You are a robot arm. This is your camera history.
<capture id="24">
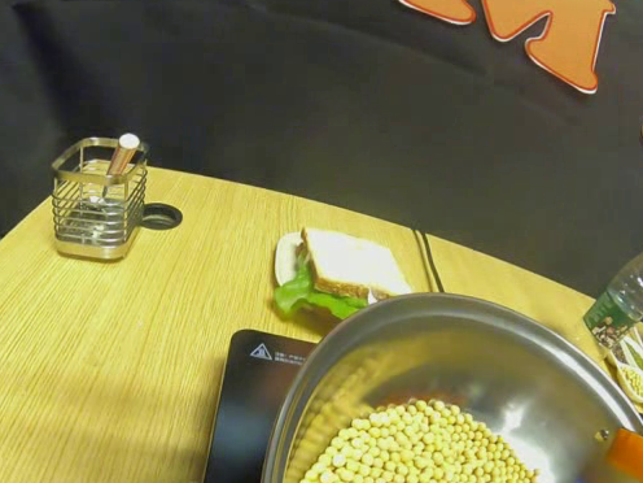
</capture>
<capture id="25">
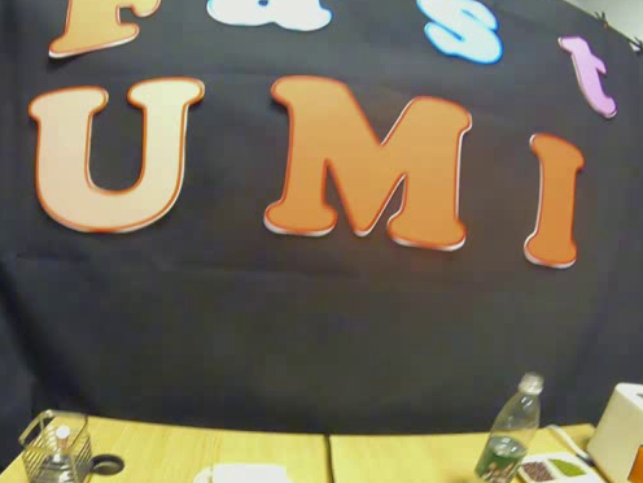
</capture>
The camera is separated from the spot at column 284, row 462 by 55.5cm.
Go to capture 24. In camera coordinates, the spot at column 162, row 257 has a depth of 39.6cm.
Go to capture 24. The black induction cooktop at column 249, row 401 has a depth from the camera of 21.6cm.
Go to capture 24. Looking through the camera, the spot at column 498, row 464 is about 21.2cm away.
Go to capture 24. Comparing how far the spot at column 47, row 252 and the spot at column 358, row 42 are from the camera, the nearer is the spot at column 47, row 252.
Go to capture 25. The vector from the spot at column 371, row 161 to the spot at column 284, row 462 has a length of 56.0cm.
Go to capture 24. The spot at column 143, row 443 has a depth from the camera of 21.3cm.
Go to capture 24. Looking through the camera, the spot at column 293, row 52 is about 52.6cm away.
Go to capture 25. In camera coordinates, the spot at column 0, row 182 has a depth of 60.9cm.
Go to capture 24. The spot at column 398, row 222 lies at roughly 65.6cm from the camera.
